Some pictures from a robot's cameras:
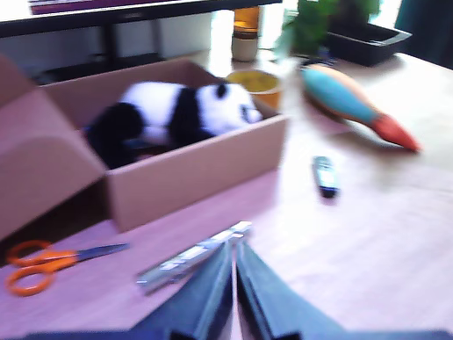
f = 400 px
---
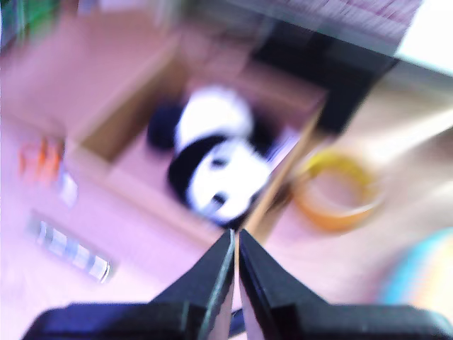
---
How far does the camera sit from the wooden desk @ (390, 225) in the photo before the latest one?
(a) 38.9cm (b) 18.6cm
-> (a)
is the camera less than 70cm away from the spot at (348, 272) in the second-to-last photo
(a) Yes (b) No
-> (a)
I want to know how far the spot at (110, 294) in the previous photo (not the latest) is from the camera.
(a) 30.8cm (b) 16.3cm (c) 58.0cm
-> (a)
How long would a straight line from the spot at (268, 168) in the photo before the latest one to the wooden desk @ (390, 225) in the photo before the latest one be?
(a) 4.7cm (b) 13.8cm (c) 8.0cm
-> (b)
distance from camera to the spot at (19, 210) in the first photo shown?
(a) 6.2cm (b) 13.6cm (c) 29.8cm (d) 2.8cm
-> (c)
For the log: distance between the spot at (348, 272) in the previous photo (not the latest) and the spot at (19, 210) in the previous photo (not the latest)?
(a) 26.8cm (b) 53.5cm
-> (a)
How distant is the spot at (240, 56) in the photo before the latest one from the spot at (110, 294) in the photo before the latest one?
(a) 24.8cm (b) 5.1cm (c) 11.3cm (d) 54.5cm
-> (d)
